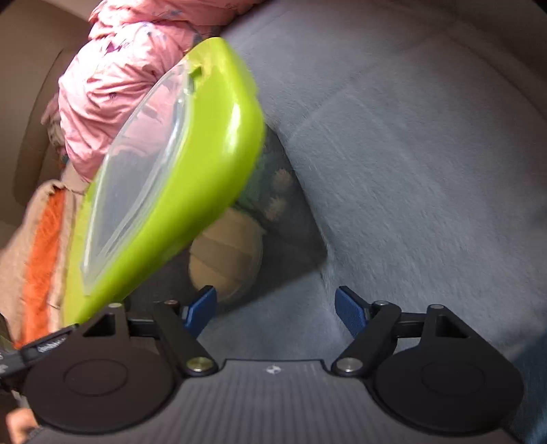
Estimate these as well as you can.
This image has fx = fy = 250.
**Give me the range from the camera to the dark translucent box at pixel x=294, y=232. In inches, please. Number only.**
10

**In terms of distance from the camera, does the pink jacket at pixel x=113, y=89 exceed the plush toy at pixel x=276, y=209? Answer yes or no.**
yes

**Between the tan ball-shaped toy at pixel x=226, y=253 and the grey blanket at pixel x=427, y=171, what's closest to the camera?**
grey blanket

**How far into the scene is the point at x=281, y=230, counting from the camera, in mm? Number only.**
251

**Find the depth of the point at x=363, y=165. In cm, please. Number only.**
20

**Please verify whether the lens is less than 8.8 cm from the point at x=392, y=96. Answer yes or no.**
no

